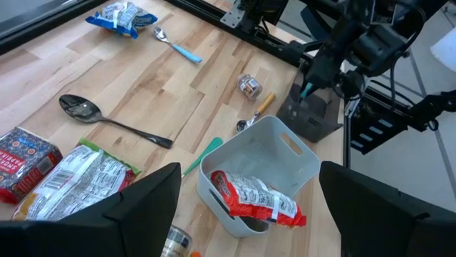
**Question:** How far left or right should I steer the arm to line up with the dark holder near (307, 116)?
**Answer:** 0.158 metres right

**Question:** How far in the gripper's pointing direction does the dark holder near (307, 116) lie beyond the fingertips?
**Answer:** 0.390 metres

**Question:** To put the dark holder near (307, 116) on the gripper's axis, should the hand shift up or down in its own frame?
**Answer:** down

